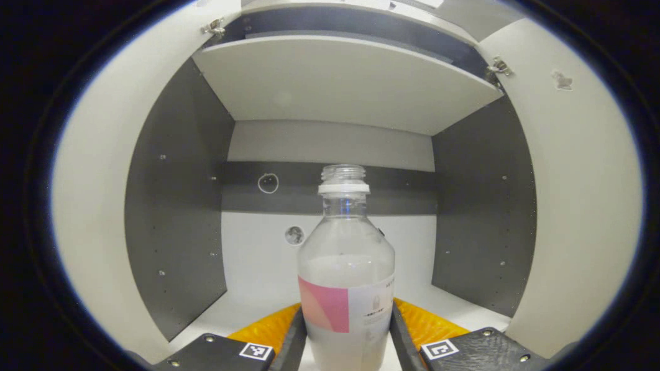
1. Find the depth of pixel (x=258, y=121).
17.4 in
2. What's the distance from my viewpoint to the cabinet shelf near (x=242, y=304)?
12.6 in
3. Camera distance of pixel (x=179, y=242)?
8.8 in
4. In this photo, does pixel (x=429, y=153) lie less than 30 in from the point the shot was taken from? Yes or no?
Yes
5. How much distance separates the camera from pixel (x=452, y=238)?
15.3 in
6. What's the depth of pixel (x=330, y=143) in this frame?
17.8 in
7. Depth reading at pixel (x=279, y=237)?
15.6 in
